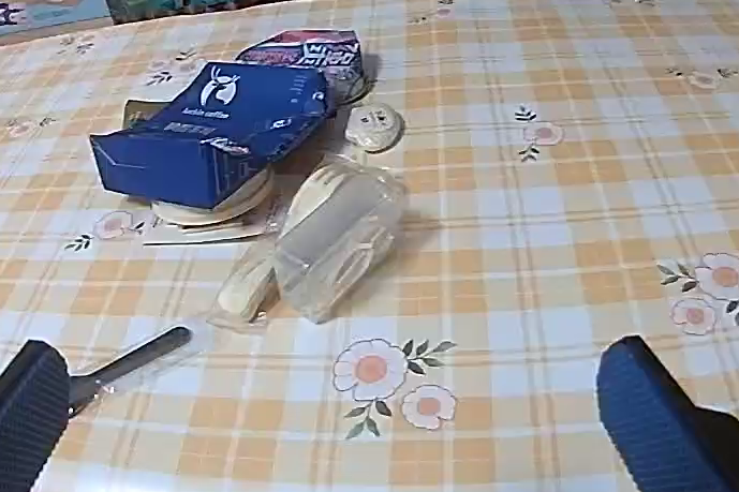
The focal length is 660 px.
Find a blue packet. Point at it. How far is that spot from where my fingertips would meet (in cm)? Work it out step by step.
Where the fingertips would meet: pixel (342, 346), depth ≈ 12.9 cm
Blue packet: pixel (241, 118), depth ≈ 49.9 cm
Ahead = object depth - fingertip depth = 49.9 - 12.9 = 37.0 cm
Right of the fingertips ≈ -7.3 cm
Down from the fingertips ≈ -7.1 cm
Straight-line distance = sqrt(ahead^2 + right^2 + down^2) = sqrt(37.0^2 + (-7.3)^2 + (-7.1)^2) = 38.4 cm
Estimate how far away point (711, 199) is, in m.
0.389
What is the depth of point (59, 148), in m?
0.562
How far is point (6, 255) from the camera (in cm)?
45.2
